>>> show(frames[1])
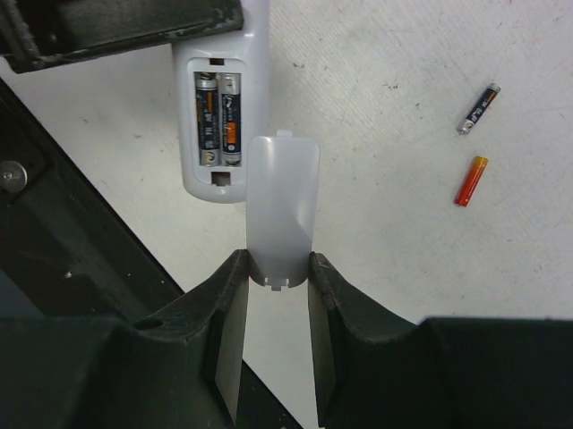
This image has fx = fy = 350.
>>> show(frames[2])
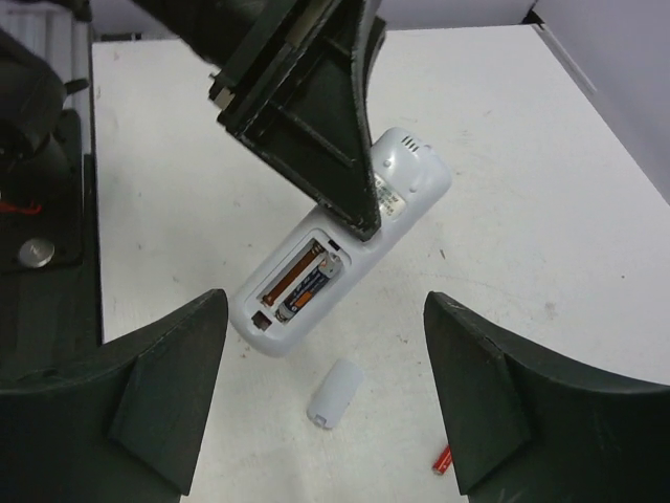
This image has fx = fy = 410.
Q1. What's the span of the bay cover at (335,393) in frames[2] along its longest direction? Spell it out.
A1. Six centimetres

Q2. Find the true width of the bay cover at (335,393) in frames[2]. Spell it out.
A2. Three centimetres

